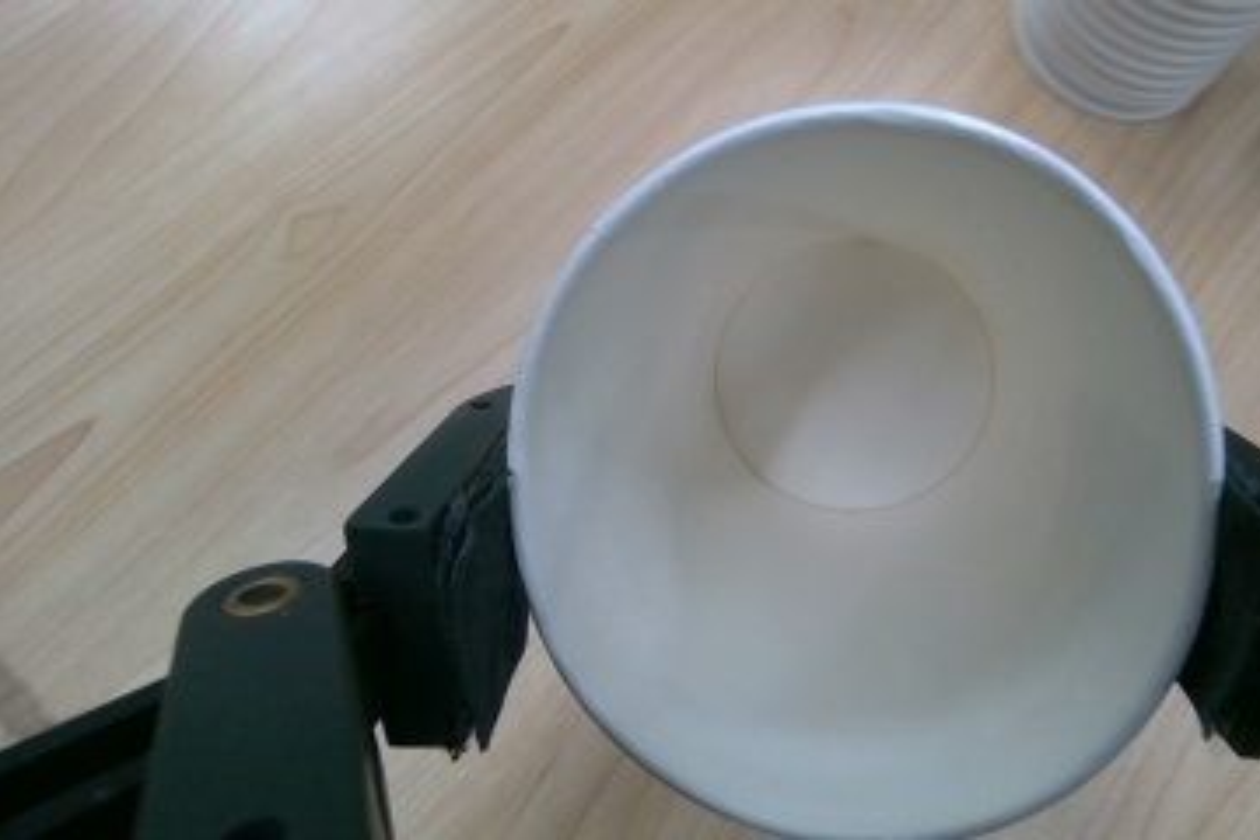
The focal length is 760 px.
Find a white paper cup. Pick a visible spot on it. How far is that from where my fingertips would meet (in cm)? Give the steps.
Where the fingertips would meet: pixel (803, 470), depth ~ 11.4 cm
White paper cup: pixel (862, 463), depth ~ 13.3 cm
Ahead = object depth - fingertip depth = 13.3 - 11.4 = 1.9 cm
Right of the fingertips ~ 1.2 cm
Down from the fingertips ~ 0.0 cm
Straight-line distance = sqrt(ahead**2 + right**2 + down**2) = sqrt(1.9**2 + 1.2**2 + 0.0**2) = 2.2 cm
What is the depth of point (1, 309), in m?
0.20
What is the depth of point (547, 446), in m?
0.08
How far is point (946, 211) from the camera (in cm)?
9.2
